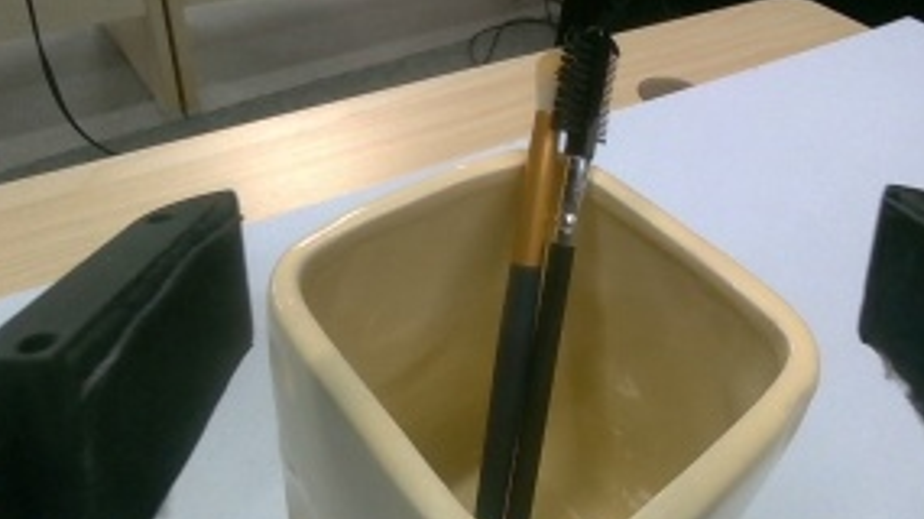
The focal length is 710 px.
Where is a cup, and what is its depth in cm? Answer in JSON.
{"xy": [685, 384], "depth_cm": 15.9}
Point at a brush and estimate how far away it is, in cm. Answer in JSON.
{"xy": [588, 50], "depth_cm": 15.4}
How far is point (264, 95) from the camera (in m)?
1.590
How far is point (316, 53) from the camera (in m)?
1.649
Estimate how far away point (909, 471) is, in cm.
23.6
